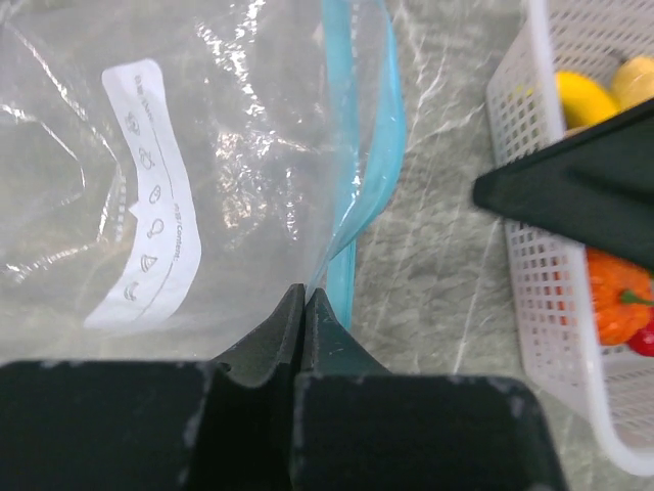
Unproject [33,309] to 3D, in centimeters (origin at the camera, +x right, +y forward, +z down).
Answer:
(-19.1, 25.8, 4.0)

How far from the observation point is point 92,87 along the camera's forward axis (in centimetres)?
28.4

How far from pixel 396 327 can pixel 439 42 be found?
26.5cm

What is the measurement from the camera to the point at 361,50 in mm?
345

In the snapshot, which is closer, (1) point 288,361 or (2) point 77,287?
(1) point 288,361

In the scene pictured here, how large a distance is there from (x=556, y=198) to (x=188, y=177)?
9.49 inches

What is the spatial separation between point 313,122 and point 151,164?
129mm

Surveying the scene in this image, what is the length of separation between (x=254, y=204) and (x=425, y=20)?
23.9 centimetres

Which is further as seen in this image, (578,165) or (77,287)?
(77,287)

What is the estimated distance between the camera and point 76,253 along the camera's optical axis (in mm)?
268

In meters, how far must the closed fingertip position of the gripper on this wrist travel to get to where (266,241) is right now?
0.161

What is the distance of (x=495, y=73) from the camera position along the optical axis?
0.350 m

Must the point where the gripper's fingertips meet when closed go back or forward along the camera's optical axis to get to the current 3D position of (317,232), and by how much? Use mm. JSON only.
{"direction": "forward", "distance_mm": 168}

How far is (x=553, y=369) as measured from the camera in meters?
0.294

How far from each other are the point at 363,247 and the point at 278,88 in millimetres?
145

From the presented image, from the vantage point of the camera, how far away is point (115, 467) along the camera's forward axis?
0.094 ft

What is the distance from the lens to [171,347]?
0.909 ft

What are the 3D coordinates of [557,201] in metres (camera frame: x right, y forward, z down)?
(0.083, 0.143, -0.017)

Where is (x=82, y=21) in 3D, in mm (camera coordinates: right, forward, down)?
(-177, 288, -165)

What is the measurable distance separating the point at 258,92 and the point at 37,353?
241mm

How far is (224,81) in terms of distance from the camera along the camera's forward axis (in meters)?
0.311

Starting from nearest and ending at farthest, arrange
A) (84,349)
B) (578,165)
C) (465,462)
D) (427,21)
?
(465,462), (578,165), (84,349), (427,21)

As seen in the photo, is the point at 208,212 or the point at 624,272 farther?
the point at 624,272

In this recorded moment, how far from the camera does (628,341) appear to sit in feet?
1.189

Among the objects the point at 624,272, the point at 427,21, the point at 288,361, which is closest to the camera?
the point at 288,361

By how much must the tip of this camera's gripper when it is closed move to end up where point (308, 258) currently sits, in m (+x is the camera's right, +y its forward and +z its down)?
(-0.008, 0.163, -0.010)

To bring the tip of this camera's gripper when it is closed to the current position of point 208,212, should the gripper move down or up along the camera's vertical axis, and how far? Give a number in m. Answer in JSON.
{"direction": "up", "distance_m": 0.044}
